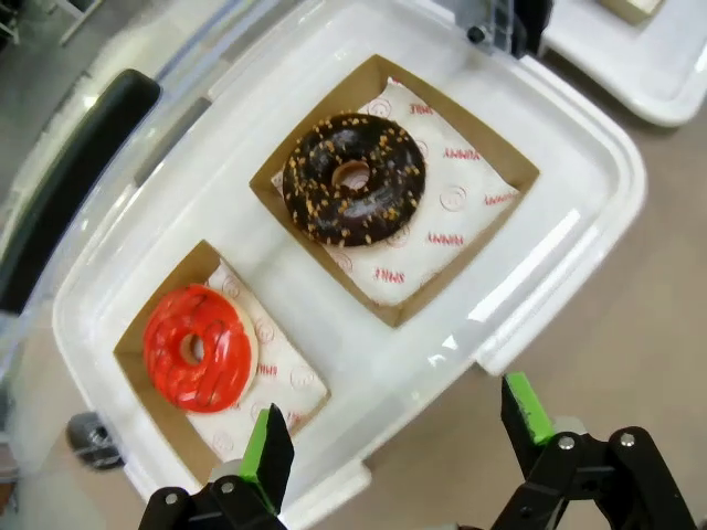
**Real size question: the red-glazed donut at (207, 385) or the brown cardboard box at (365, 83), which is bigger?**
brown cardboard box

**For the red-glazed donut at (207, 385) to end up at the brown cardboard box at (365, 83), does it shift right or left?**
right

**On screen, relative to the nut-topped chocolate donut at (337, 214), is the brown cardboard box at (365, 83) up or down?**
up

**I need the image direction: is the brown cardboard box at (365, 83) up or down from the white display tray at (383, 372) in this shot?**
up

**is a 20cm opening between the fingers too small for the nut-topped chocolate donut at (337, 214)?**
no

**The nut-topped chocolate donut at (337, 214) is where the red-glazed donut at (207, 385) has to end up. Which way does it move, left or right?**
right

